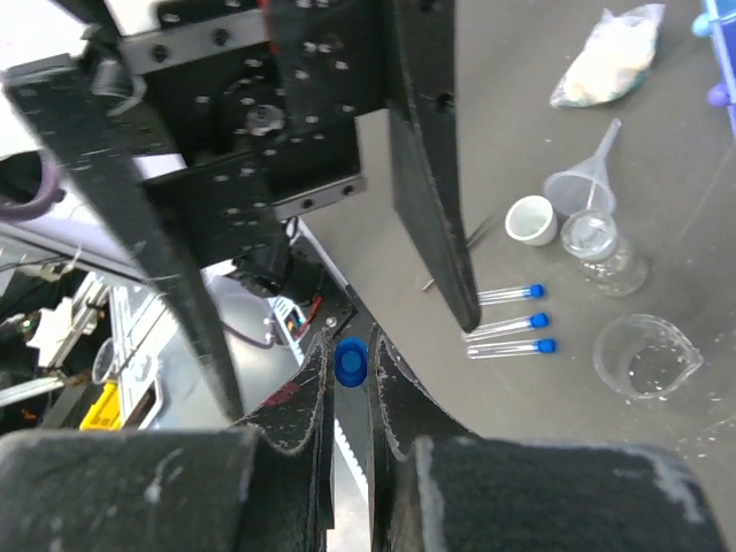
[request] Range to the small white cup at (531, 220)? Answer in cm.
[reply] That's 43.5 centimeters.
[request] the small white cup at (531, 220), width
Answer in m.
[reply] Maybe 0.048 meters.
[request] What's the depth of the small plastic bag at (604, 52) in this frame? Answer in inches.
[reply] About 17.0 inches from the camera.
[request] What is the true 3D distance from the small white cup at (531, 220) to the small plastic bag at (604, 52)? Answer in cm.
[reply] Around 17.8 centimeters.
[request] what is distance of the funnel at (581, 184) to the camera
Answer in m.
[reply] It's about 0.403 meters away.
